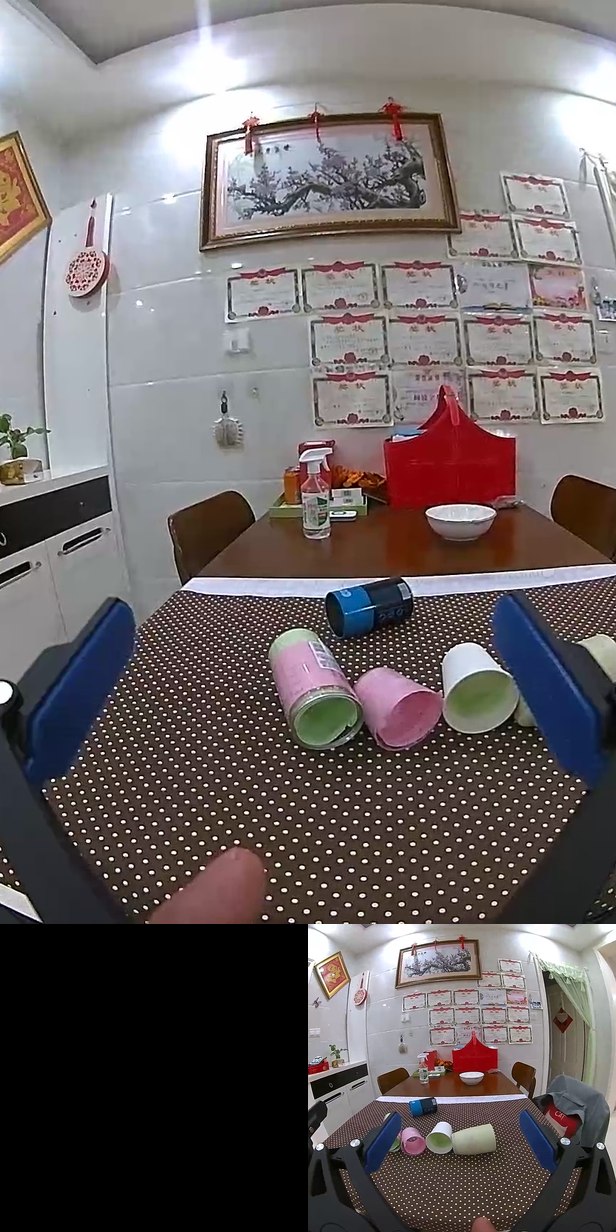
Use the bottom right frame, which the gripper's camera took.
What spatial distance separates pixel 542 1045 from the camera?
4.750 feet

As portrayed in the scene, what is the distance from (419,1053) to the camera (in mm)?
1515

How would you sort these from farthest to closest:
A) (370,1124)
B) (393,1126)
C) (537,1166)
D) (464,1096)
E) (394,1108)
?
(464,1096) → (394,1108) → (370,1124) → (537,1166) → (393,1126)

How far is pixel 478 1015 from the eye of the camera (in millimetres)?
1396

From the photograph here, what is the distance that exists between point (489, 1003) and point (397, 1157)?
1.500 metres

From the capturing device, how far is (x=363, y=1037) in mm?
1468

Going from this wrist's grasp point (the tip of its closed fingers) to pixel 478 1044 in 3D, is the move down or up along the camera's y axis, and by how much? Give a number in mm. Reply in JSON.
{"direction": "up", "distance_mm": 327}

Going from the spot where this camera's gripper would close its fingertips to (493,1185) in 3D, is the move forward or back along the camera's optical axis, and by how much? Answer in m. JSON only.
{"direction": "forward", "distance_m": 0.119}

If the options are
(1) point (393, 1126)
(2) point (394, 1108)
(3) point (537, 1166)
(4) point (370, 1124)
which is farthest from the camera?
(2) point (394, 1108)

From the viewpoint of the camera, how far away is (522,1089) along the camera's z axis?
3.862ft

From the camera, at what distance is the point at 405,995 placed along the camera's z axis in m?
1.355

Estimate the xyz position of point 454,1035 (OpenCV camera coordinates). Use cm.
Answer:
(-7.9, -43.2, 145.9)

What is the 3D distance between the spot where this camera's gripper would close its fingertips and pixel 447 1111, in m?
0.498

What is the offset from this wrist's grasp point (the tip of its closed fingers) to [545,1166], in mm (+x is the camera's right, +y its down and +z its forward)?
(50, 25, -65)

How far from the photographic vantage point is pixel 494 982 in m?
1.291

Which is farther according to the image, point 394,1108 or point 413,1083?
point 413,1083

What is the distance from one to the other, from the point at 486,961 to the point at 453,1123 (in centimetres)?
164.5

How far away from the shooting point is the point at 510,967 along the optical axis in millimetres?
1231

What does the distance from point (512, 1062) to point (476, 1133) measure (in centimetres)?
129.9

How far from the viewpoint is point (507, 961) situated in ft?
3.960

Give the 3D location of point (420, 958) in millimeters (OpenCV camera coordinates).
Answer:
(-480, -1378, 1217)

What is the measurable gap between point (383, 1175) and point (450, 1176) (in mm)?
167

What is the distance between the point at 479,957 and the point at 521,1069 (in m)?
1.290

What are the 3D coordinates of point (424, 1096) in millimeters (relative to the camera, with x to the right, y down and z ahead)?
(-208, 103, 791)

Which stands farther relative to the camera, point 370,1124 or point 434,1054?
point 434,1054

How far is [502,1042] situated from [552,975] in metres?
1.104

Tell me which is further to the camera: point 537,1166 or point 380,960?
point 380,960
